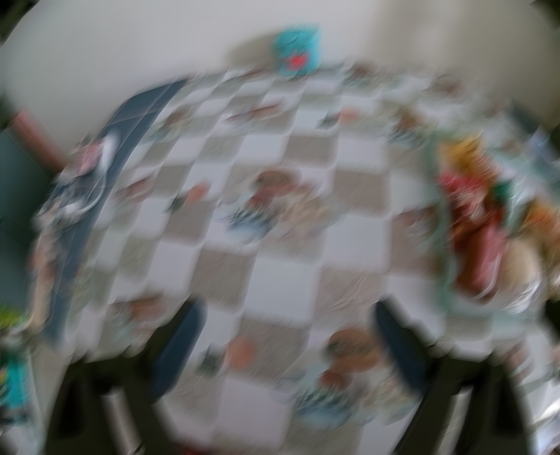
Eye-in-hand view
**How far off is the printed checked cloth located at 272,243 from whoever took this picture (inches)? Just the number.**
9.4

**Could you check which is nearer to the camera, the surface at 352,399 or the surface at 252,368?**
surface at 352,399

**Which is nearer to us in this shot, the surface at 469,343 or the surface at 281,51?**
surface at 469,343

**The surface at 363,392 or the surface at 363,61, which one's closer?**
surface at 363,392

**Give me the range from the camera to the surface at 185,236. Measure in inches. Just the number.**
10.3

